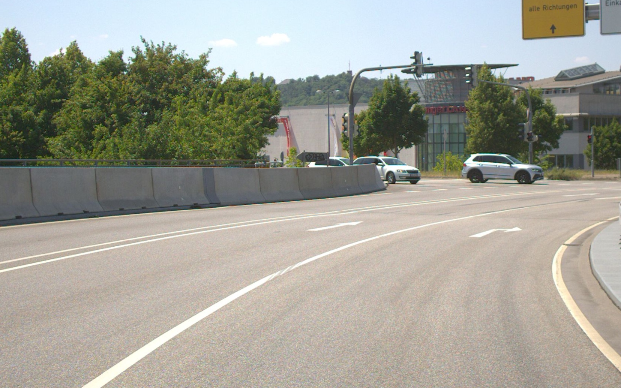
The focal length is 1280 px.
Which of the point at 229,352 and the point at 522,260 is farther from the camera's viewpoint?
the point at 522,260

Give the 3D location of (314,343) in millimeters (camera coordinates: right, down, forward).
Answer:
(34, 1297, 11252)

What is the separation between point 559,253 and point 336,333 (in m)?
11.7

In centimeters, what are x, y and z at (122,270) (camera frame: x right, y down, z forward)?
(-260, 104, 1774)

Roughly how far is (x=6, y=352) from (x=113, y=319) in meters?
2.26

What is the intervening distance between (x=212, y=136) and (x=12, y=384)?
45.0 m

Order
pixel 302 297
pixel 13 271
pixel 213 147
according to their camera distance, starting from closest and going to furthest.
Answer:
pixel 302 297
pixel 13 271
pixel 213 147

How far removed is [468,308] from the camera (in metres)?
14.2

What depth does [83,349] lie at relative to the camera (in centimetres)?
1056

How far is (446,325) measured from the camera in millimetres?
12680

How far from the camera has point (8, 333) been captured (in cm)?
1147

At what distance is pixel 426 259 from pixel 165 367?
37.8 feet

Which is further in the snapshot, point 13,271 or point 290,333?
point 13,271

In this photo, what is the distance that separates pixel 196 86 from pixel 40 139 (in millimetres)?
11188

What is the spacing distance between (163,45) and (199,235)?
37764 millimetres

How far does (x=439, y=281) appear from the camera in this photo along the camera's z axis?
17.3m

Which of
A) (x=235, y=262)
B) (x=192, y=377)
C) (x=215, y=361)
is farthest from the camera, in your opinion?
(x=235, y=262)

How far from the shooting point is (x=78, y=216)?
30.5m

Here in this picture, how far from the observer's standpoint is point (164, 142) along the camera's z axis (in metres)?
47.0

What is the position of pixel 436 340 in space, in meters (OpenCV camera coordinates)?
(1.14, 1.31, 11.62)

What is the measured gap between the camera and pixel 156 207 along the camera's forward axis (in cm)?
3510

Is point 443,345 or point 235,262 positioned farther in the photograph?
point 235,262

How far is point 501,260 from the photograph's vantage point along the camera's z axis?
2090 cm
